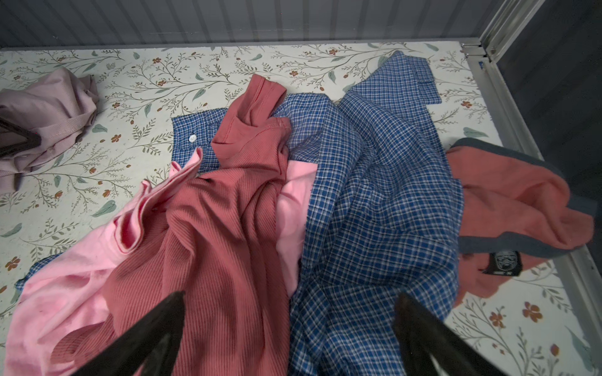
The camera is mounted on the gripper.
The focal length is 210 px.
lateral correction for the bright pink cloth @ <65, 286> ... left
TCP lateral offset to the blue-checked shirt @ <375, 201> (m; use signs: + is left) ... -0.08
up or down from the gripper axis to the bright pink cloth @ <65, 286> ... down
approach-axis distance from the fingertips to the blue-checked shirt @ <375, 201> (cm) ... 11
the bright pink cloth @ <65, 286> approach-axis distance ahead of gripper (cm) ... 7
